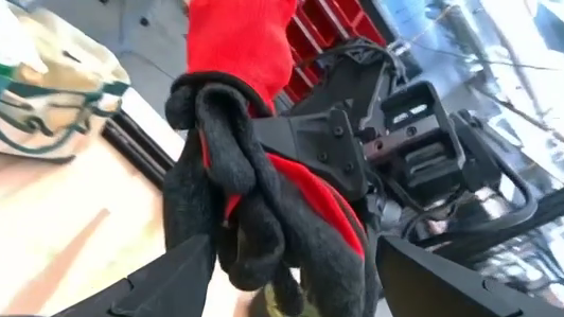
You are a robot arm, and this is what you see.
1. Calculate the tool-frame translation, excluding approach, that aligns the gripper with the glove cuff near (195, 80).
Shift 43 millimeters left and 51 millimeters up.
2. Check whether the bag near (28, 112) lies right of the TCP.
No
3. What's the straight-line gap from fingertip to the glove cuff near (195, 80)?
Distance is 98 millimeters.
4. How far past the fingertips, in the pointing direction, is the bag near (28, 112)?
Estimated 266 millimeters.
